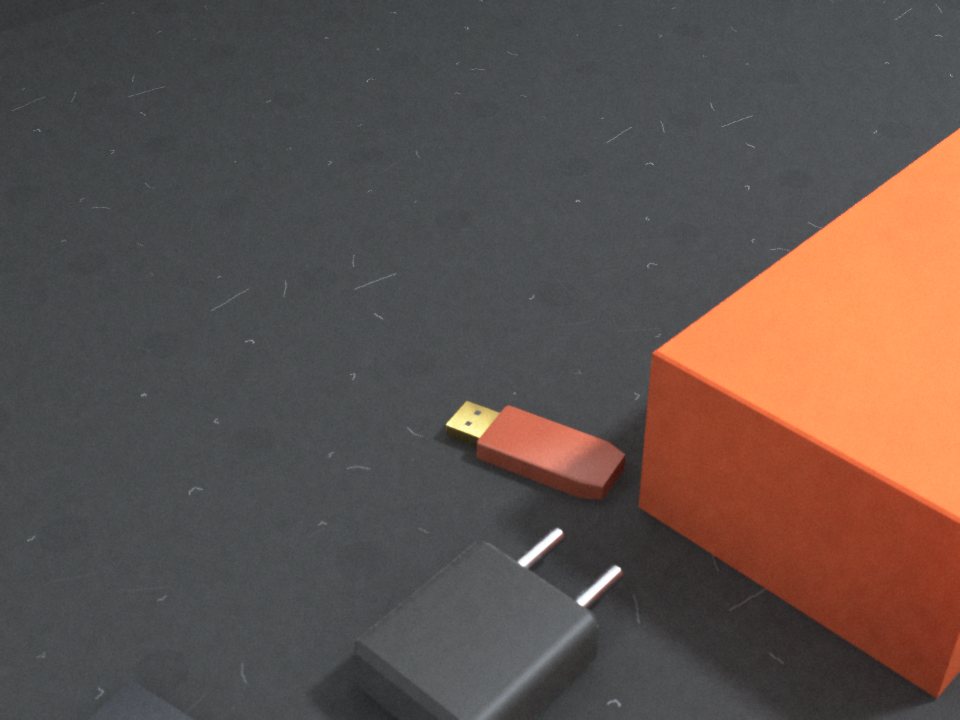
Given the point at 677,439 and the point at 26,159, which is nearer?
the point at 677,439

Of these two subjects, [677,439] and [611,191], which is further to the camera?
[611,191]

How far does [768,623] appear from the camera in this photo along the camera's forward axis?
0.320 meters

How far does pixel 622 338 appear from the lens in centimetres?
40.8

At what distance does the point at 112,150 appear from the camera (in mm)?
505

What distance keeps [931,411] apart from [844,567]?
0.042 m

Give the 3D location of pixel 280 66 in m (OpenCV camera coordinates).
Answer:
(-0.087, -0.127, 0.558)

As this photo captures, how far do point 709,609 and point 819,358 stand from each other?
0.226 ft

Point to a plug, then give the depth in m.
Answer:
(539, 449), 0.360 m

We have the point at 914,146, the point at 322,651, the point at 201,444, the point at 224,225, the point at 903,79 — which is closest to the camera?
the point at 322,651

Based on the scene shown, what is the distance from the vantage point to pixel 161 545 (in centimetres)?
34.4

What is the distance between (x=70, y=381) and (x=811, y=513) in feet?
0.745

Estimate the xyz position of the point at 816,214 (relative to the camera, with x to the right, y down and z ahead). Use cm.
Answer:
(12.1, -5.2, 46.1)

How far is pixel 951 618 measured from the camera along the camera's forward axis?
28.6 cm

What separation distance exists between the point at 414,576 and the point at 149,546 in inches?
2.84

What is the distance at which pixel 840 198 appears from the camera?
0.469 metres

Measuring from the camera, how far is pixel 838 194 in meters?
0.471

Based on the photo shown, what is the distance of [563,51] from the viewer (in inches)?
22.20
